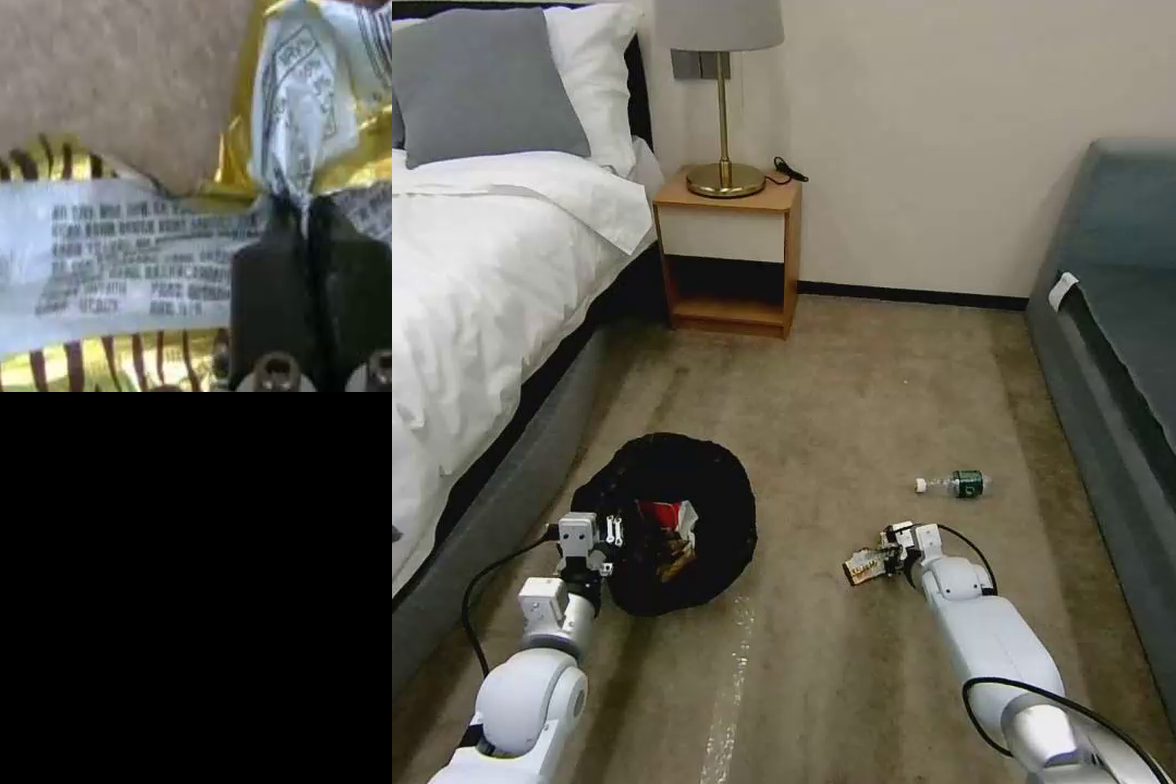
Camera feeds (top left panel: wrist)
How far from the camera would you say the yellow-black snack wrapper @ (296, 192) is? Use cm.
12.7 cm
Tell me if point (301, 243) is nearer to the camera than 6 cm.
no
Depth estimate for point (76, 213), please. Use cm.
13.0 cm
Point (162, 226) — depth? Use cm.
13.1 cm
